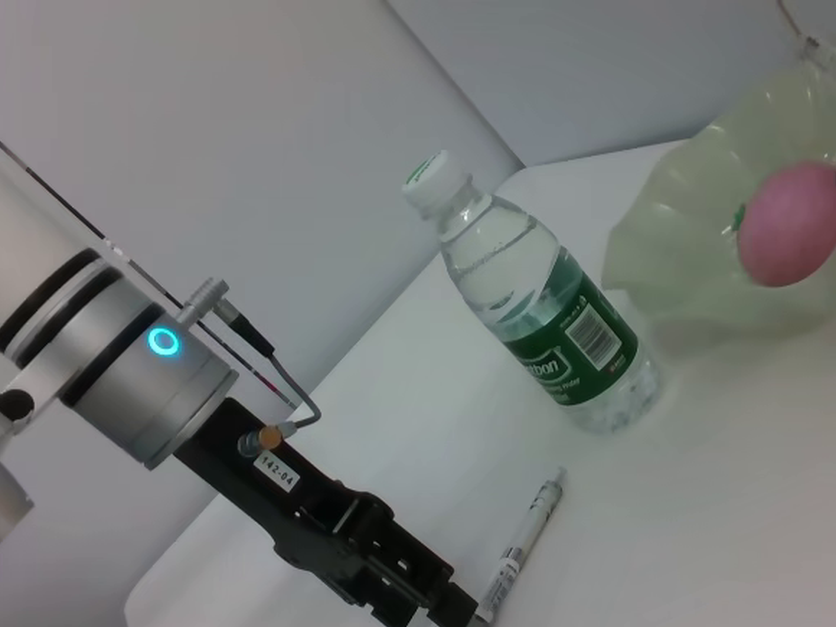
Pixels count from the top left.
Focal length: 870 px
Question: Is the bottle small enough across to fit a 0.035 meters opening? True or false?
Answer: false

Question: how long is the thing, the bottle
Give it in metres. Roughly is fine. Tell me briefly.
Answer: The maximum extent of the bottle is roughly 0.18 meters.

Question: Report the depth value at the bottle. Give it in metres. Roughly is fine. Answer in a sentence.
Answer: As far as I can tell, the bottle is 0.44 meters from the camera.

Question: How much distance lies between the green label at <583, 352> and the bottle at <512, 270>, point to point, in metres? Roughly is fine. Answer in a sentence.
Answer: The distance separating the green label at <583, 352> and the bottle at <512, 270> is roughly 0.06 meters.

